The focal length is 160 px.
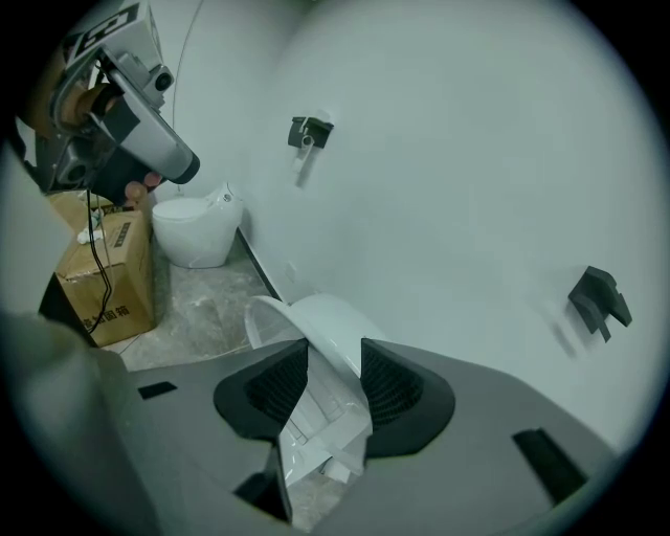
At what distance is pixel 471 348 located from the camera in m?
0.333

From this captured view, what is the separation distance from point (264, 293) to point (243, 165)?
1211 millimetres

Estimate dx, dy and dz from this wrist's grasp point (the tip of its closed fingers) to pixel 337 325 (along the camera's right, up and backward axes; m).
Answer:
(0.014, -0.086, -0.243)

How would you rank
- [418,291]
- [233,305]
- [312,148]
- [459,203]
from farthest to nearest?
[233,305] > [312,148] > [418,291] > [459,203]

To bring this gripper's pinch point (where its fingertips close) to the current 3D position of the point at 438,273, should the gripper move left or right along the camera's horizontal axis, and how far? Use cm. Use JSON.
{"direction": "right", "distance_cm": 29.5}

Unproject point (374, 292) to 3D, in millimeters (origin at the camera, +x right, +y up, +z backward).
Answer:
(141, -98, -545)

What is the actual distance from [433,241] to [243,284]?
3.981 ft

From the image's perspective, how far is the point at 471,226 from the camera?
317 millimetres

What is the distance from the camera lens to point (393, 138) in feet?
1.317

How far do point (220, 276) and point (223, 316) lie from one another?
36.1 centimetres

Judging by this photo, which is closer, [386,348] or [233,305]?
[386,348]

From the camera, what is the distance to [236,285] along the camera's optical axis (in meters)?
1.058

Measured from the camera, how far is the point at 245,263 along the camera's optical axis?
126.9 centimetres

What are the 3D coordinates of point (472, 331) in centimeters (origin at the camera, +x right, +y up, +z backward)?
(38.1, -18.3, -33.3)

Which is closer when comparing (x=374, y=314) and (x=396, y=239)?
(x=396, y=239)

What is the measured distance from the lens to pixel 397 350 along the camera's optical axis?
7.7 centimetres

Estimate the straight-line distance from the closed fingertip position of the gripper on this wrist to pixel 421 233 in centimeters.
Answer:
41.9

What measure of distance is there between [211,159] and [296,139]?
1.098 metres

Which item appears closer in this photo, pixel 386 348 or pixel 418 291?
pixel 386 348

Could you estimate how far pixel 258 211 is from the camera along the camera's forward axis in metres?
1.111

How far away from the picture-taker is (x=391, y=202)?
17.88 inches

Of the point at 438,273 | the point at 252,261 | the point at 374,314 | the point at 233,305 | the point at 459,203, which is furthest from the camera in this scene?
the point at 252,261

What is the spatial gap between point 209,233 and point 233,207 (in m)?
0.237

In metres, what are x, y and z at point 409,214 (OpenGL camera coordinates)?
(0.220, 0.148, -0.422)

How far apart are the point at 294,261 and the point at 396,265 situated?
1.845 feet

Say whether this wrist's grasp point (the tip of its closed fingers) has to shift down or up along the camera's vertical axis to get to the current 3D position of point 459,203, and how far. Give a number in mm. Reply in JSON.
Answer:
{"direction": "up", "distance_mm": 211}

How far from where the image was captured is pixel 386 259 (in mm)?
495
